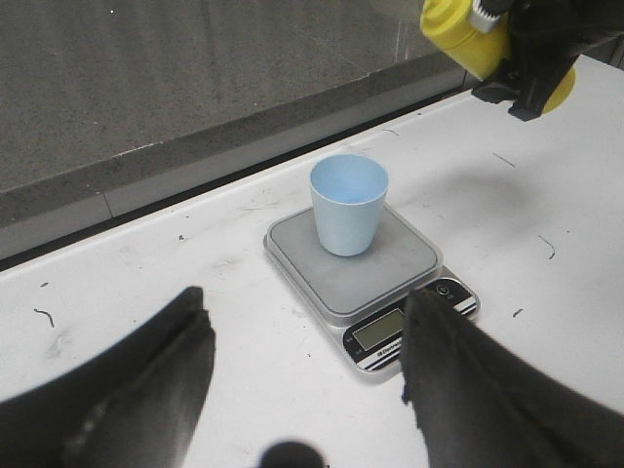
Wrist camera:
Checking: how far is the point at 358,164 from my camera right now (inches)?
approximately 18.6 in
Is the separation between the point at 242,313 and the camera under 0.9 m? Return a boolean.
true
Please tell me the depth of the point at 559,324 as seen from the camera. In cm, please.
approximately 46.7 cm
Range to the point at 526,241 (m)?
approximately 0.550 m
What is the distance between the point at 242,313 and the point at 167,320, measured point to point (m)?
approximately 0.393 m
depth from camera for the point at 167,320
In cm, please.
approximately 9.6 cm
